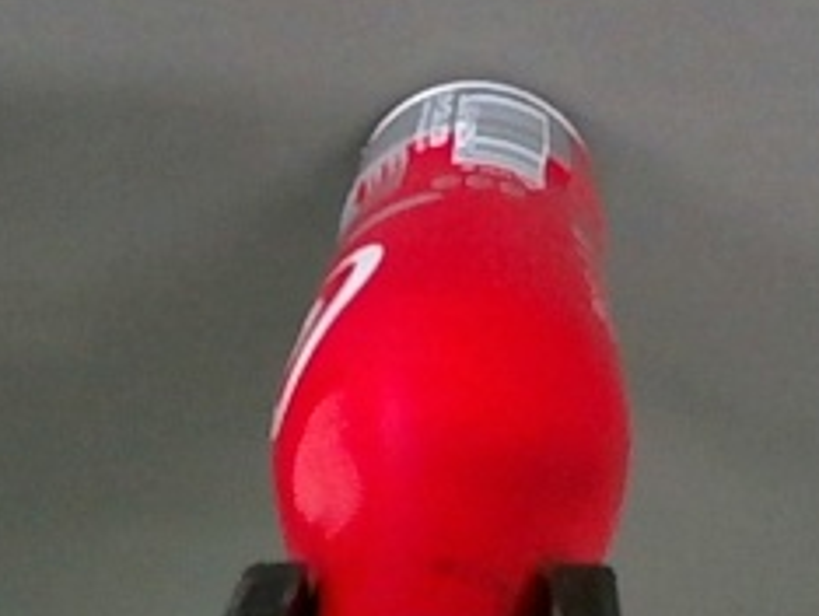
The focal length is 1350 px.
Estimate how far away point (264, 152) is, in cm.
29.1
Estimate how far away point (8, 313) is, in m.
0.304
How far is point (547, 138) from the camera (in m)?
0.267
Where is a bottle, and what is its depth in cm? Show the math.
Position in the image: (453, 404)
Edges: (288, 539), (607, 539)
Size in pixels = 607 - 288 = 319 px
Physical size ≈ 3.9 cm
Distance from the camera = focal length · physical size / size in pixels = 1350 · 3.9 / 319 = 16.5 cm
